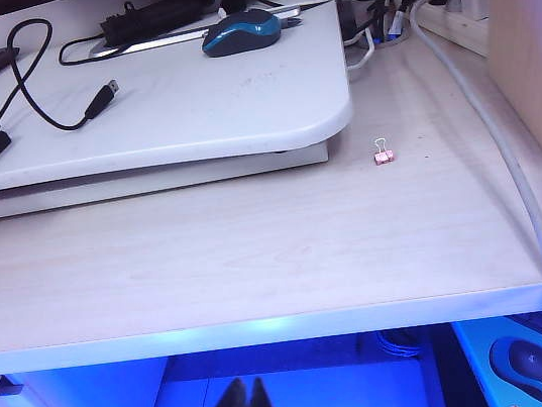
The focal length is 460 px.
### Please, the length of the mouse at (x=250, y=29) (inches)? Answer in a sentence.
Physically, the mouse at (x=250, y=29) is about 3.7 inches in length.

